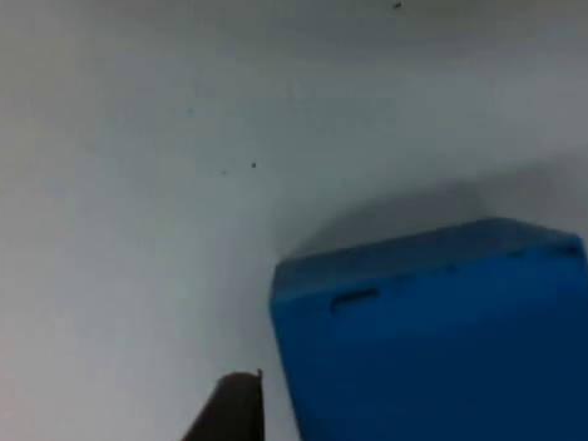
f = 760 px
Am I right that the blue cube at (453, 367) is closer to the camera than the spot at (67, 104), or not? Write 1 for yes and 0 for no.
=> 1
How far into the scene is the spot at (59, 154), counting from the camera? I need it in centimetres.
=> 16.4 cm
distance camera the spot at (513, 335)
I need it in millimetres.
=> 119 mm
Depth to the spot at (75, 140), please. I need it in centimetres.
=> 16.4 cm
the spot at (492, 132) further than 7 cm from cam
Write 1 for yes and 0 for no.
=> 1
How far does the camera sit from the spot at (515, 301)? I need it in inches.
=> 4.7 in
